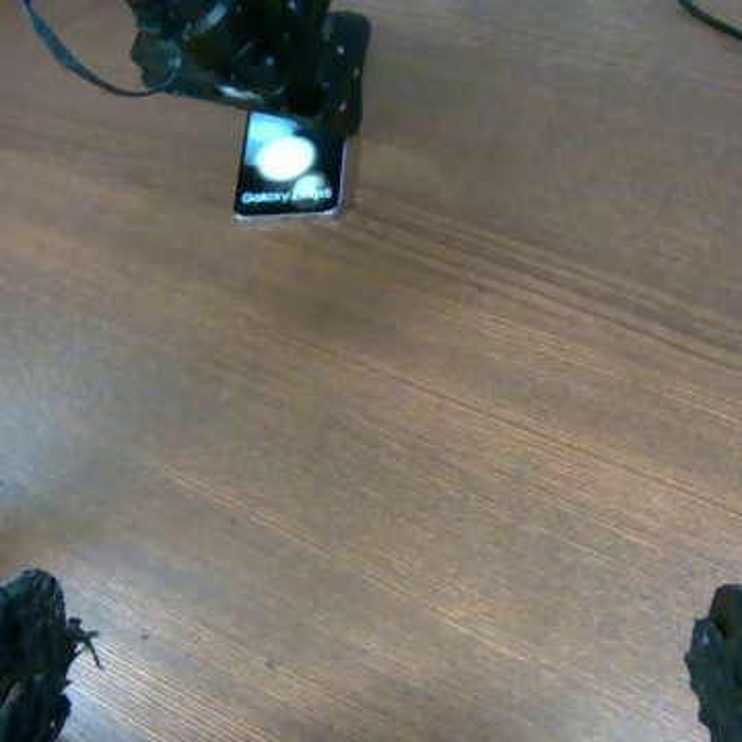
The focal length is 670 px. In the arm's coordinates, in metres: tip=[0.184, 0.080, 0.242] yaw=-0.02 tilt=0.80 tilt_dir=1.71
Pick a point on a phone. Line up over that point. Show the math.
Phone: pixel (293, 155)
Where the gripper would land: (474, 622)
Gap right in the picture ≈ -0.107 m
Gap up in the picture ≈ 0.283 m
Picture right, in the arm's axes = (cos(yaw), sin(yaw)) = (cos(-0.02), sin(-0.02)) = (1.000, -0.020)
Picture up, in the arm's axes = (-sin(yaw), cos(yaw)) = (0.020, 1.000)
Move = gap right × picture right + gap up × picture up = -0.107 × (1.000, -0.020) + 0.283 × (0.020, 1.000) = (-0.101, 0.285) m
Target = tip + move = (0.184, 0.080) + (-0.101, 0.285) = (0.083, 0.365) m
Length of the move = √((-0.101)² + 0.285²) = 0.302 m
Lined up already (within 0.02 m)? 0.302 ≥ 0.02, so no
